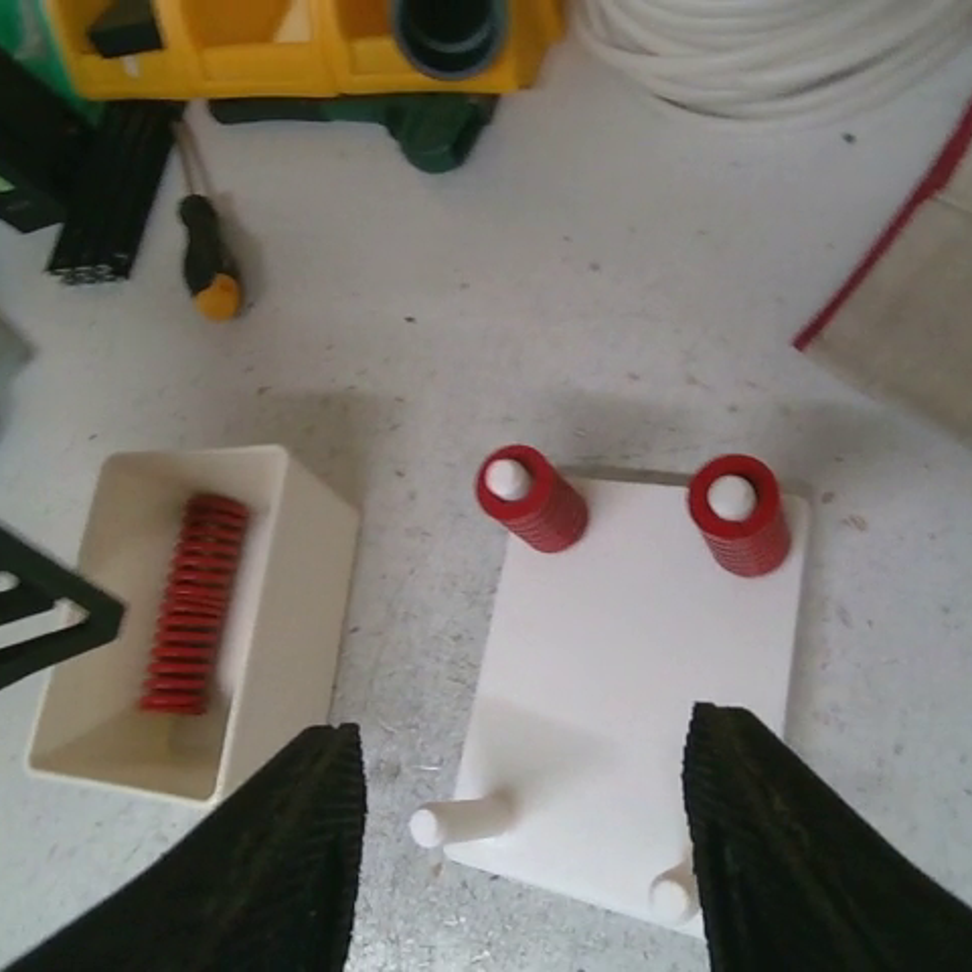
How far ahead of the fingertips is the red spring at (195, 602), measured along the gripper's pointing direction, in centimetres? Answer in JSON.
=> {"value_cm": 24.3}
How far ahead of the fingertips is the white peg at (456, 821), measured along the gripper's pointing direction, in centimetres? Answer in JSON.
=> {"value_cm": 10.5}
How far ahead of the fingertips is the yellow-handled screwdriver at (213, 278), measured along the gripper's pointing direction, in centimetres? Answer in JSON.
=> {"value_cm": 38.0}
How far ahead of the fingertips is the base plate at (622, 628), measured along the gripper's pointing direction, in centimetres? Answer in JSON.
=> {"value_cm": 18.2}
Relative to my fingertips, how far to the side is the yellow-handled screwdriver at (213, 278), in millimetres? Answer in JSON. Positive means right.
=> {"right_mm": -174}
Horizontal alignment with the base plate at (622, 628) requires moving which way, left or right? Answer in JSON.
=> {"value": "right"}
